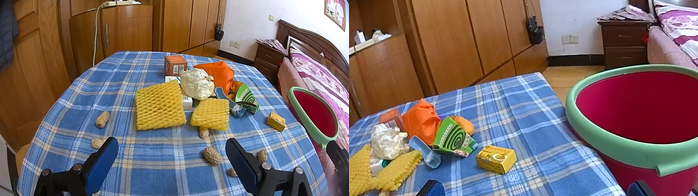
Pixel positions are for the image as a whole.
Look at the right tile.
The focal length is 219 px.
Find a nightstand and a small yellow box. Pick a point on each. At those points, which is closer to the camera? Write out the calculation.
Nightstand: pixel (624, 42), depth ≈ 168.9 cm
Small yellow box: pixel (496, 158), depth ≈ 24.0 cm
Compare the depths: 24.0 < 168.9
Closer to the camera: small yellow box
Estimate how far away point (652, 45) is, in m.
1.380
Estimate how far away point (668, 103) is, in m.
0.372
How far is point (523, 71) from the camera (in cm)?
184.0
